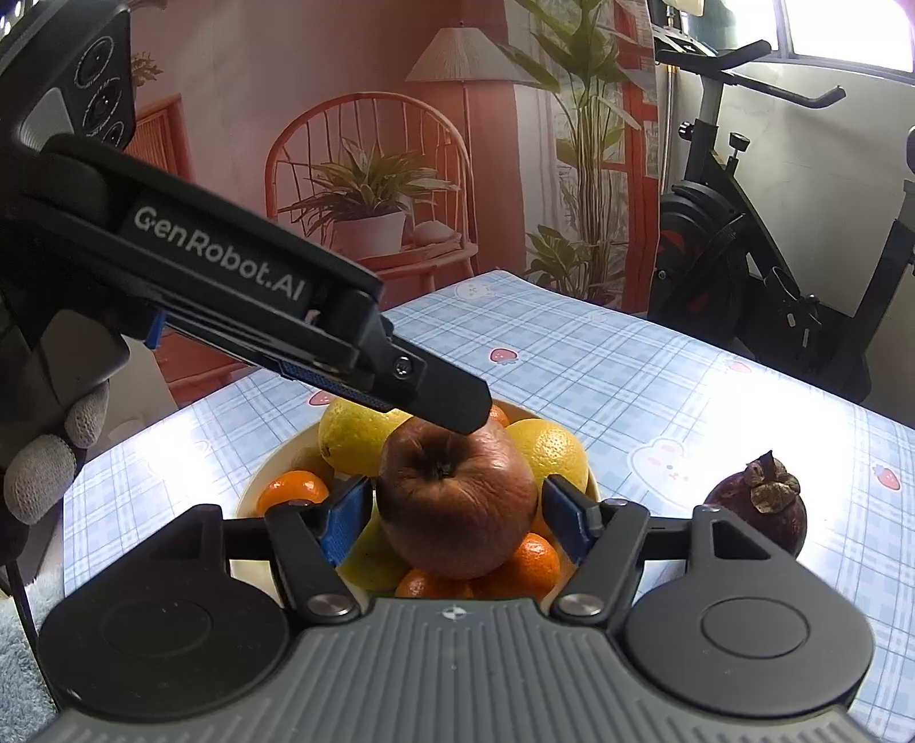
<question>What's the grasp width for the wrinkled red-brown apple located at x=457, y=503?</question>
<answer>1.9 inches.</answer>
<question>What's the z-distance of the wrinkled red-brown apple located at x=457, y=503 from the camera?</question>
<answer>4.6 inches.</answer>
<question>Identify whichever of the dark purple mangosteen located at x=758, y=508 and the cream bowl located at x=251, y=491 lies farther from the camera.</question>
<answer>The cream bowl.</answer>
